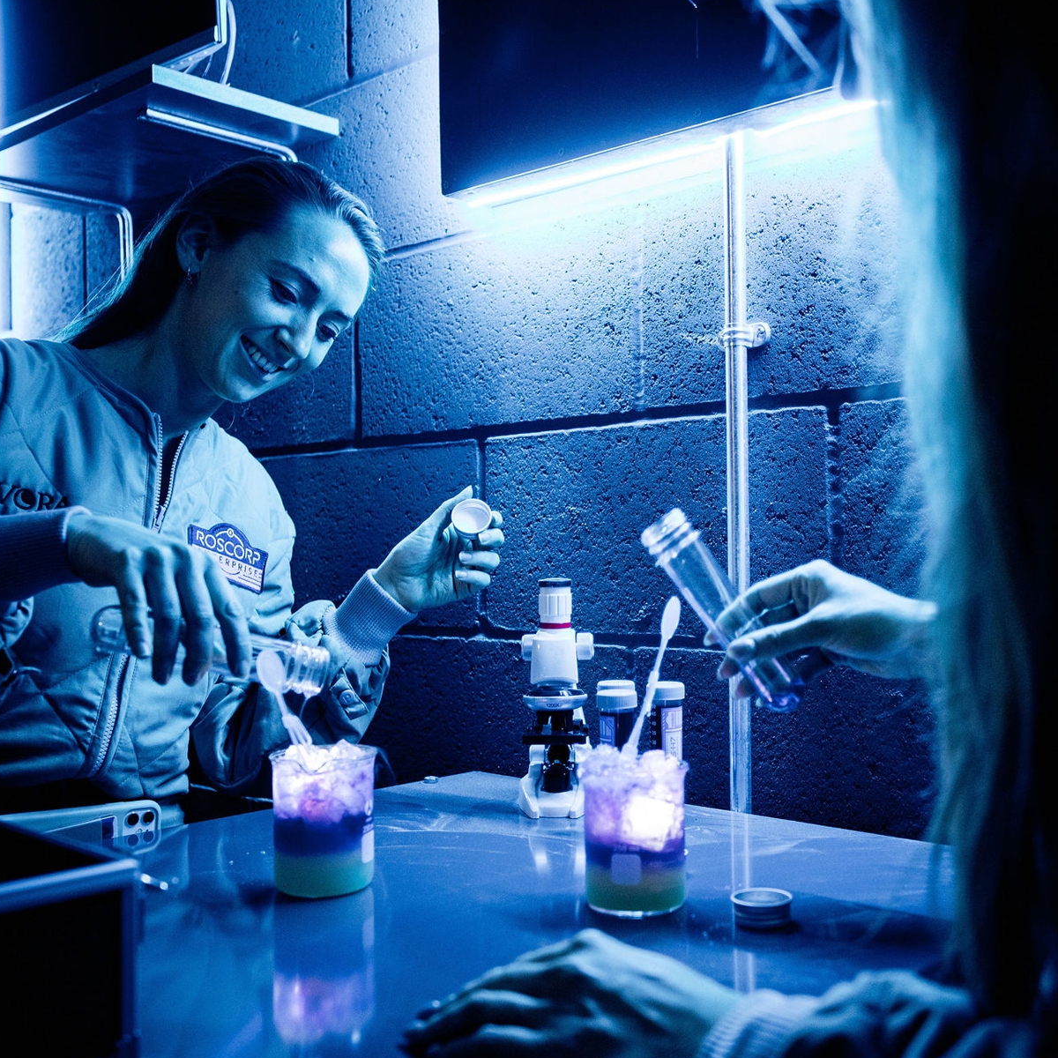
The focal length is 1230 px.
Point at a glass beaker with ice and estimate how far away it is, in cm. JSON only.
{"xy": [634, 832], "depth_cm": 79.7}
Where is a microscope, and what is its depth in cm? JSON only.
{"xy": [555, 707], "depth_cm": 107.8}
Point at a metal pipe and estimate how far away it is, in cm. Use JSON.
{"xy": [737, 437], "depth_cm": 117.6}
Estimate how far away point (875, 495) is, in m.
1.122
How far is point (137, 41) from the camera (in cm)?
128.0
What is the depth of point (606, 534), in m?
1.302
